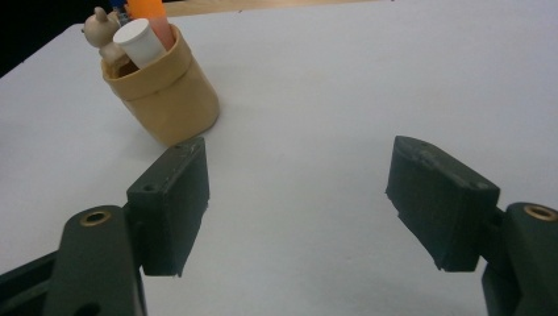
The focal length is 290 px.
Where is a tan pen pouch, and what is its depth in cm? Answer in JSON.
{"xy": [165, 91], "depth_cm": 21.2}
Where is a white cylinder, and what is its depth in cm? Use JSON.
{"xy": [136, 38], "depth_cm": 18.5}
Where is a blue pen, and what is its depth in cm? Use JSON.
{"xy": [124, 16], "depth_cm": 21.5}
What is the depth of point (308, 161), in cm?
20.8
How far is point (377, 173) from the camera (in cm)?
18.7
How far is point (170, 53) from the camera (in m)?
0.201
